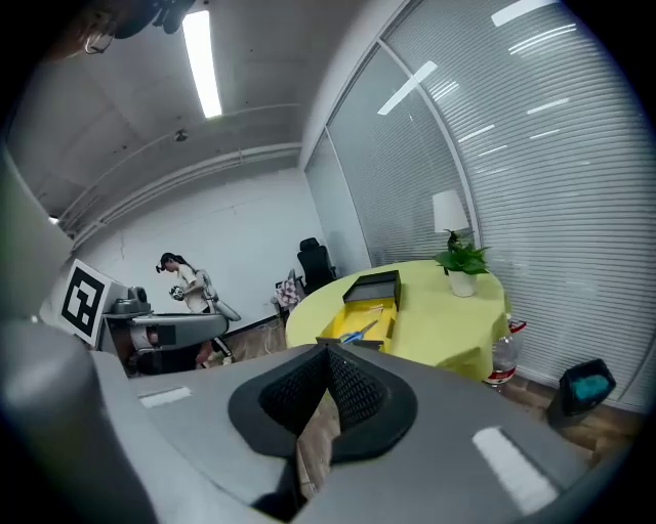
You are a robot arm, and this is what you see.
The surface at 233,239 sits 2336 mm from the camera.
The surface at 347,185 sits 1560 mm from the camera.
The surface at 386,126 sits 866 mm from the camera.
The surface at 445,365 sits 255 mm from the camera.
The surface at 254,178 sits 2388 mm from the camera.
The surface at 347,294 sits 630 mm from the camera.
